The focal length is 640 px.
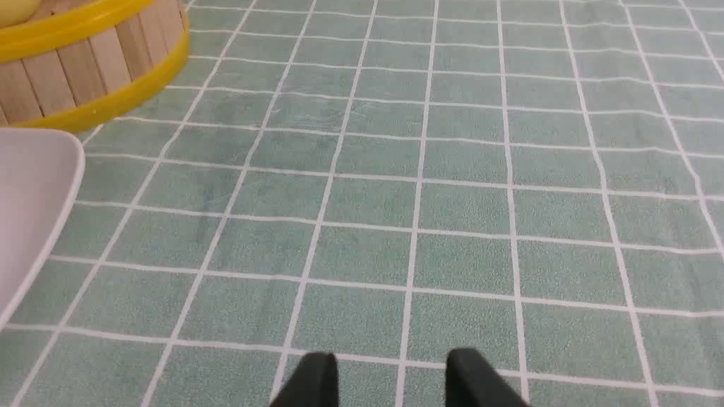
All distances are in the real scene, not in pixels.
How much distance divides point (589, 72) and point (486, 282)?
0.21 meters

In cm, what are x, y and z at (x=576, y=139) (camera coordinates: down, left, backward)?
(-3.7, -12.2, -36.8)

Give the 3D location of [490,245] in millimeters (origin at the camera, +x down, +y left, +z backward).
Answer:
(20, -61, -304)

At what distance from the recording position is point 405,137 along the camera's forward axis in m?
0.37

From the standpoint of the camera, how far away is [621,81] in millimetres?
416

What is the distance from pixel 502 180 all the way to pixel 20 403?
0.24m

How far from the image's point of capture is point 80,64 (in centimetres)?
36.1

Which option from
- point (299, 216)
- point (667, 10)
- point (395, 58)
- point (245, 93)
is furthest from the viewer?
point (667, 10)

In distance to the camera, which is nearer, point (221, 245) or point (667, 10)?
point (221, 245)

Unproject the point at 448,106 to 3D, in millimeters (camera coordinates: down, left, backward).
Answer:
(-59, -53, -396)

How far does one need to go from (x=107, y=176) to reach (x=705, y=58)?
1.267ft

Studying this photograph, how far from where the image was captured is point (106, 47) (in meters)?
0.37

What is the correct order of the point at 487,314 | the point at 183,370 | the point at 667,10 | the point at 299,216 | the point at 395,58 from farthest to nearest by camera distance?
the point at 667,10 > the point at 395,58 > the point at 299,216 > the point at 487,314 > the point at 183,370

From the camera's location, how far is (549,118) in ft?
1.26

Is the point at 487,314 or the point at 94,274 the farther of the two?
the point at 94,274

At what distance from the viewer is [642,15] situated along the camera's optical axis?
487 millimetres

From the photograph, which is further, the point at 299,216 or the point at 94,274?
the point at 299,216

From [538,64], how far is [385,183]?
164 mm

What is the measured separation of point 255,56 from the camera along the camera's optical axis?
448mm

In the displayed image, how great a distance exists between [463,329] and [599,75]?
0.775 ft

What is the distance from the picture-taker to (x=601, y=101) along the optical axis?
1.307 feet

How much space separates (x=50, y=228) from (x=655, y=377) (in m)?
0.27

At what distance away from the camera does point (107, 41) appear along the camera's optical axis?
367mm
